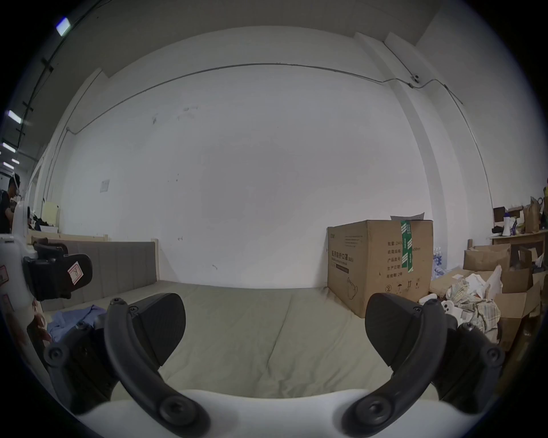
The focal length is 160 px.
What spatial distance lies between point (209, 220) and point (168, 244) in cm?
46.0

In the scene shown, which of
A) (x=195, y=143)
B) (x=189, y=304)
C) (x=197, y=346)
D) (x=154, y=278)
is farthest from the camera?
(x=195, y=143)

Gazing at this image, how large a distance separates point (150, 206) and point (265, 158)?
121.3 cm

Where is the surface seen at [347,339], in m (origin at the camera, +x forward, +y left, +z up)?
(0.477, -0.290, -0.473)

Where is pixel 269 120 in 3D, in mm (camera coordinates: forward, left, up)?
(1417, 43, 984)

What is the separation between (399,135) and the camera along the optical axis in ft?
4.76

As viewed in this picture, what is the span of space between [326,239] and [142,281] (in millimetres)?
1562

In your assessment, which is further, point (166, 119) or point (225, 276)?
point (166, 119)

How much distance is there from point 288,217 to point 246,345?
986 millimetres

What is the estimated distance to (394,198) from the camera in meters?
1.35

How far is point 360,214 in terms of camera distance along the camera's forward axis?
1321mm

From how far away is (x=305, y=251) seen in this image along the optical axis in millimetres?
1277

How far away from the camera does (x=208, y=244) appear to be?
1.27 m

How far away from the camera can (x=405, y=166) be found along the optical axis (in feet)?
4.60

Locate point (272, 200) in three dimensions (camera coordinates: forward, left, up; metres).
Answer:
(1.321, 0.015, 0.153)

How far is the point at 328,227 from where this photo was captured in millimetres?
1296

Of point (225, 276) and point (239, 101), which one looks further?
point (239, 101)

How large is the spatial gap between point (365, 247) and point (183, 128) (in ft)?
6.32

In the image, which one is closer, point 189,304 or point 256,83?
point 189,304

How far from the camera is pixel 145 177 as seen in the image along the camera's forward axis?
1322mm

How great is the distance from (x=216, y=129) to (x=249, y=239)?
1.14 metres

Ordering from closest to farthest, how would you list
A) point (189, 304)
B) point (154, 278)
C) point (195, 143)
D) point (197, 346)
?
point (197, 346)
point (189, 304)
point (154, 278)
point (195, 143)

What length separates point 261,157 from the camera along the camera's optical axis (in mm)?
1364
